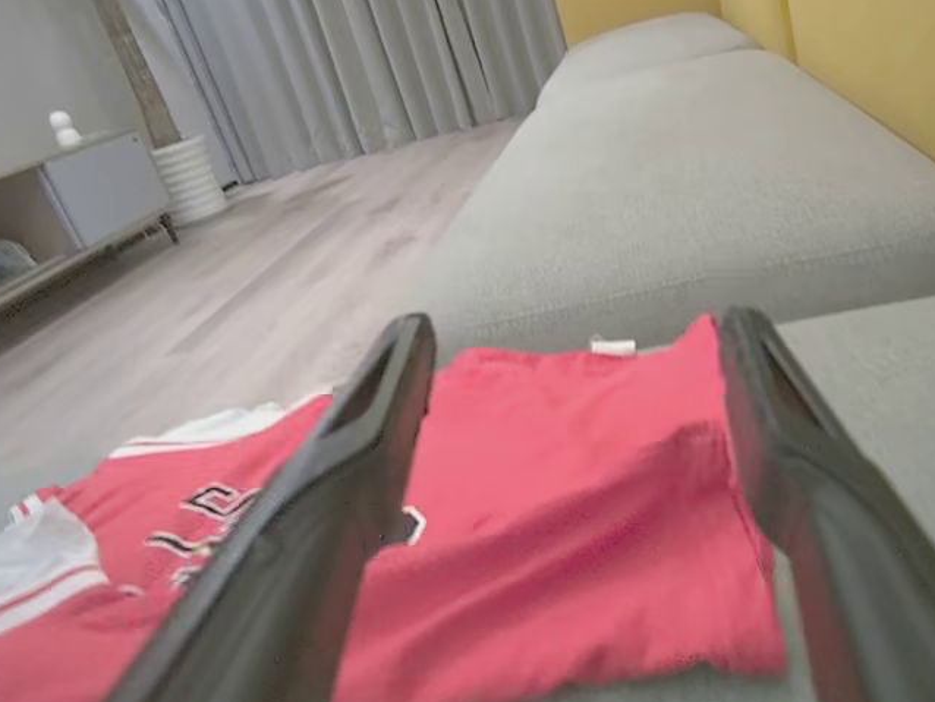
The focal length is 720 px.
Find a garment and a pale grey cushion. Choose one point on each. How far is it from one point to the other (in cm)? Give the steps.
Garment: pixel (576, 575), depth ≈ 24.1 cm
Pale grey cushion: pixel (693, 191), depth ≈ 68.6 cm
Gap across the image ≈ 21.6 cm
Depth gap = 68.6 − 24.1 = 44.5 cm
Total distance = √(gap across the image² + depth gap²) = √(21.6² + 44.5²) = 49.5 cm
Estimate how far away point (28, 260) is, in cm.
241.1
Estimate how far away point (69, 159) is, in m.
2.459
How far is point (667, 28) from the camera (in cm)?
215.4
